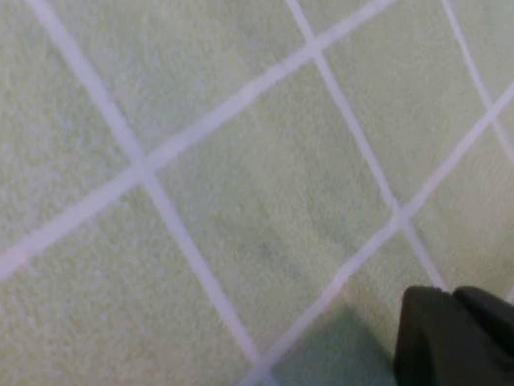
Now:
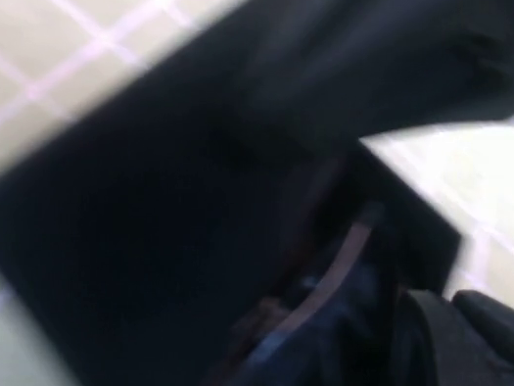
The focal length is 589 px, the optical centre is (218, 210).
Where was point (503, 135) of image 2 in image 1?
out of view
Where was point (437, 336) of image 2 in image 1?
on the gripper
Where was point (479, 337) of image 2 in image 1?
on the gripper
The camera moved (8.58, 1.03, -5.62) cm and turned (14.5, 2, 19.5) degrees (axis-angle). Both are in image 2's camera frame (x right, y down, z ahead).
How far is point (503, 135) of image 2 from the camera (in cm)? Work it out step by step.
In image 1: out of view, so can't triangulate
Depth ≈ 37.6 cm
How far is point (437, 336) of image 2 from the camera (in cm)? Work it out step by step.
In image 1: it moves with the camera, so can't triangulate
Depth ≈ 8.9 cm
